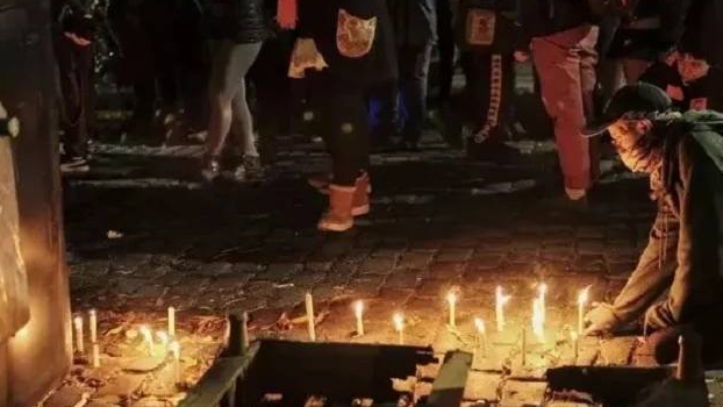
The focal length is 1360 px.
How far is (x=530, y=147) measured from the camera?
11.7 m

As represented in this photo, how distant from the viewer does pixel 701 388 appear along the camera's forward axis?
453cm

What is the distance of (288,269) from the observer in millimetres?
8181

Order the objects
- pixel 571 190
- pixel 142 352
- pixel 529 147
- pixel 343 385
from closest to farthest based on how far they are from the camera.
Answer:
pixel 343 385 < pixel 142 352 < pixel 571 190 < pixel 529 147

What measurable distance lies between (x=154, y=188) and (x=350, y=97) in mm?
2553

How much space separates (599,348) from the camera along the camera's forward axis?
21.3 ft

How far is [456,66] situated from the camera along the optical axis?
1551 cm

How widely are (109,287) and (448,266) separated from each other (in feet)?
6.50

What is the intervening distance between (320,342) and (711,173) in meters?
1.82

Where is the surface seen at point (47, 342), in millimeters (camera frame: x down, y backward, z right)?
(601, -5893, -1361)

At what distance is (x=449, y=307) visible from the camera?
23.6 feet

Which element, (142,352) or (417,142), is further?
(417,142)

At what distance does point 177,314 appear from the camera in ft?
24.0

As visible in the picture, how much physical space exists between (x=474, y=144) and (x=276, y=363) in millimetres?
5697

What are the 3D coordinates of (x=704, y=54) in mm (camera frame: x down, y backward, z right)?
(-934, -8554, 2148)

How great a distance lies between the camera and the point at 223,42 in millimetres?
10137

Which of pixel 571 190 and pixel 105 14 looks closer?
pixel 571 190

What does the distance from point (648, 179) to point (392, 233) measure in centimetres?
240

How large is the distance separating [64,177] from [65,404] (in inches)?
210

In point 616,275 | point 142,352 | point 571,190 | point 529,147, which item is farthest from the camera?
point 529,147

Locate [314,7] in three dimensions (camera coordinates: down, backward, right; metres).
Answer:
(-1.21, -8.47, -0.29)

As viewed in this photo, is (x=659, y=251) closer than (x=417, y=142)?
Yes

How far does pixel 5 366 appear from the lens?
17.8 ft
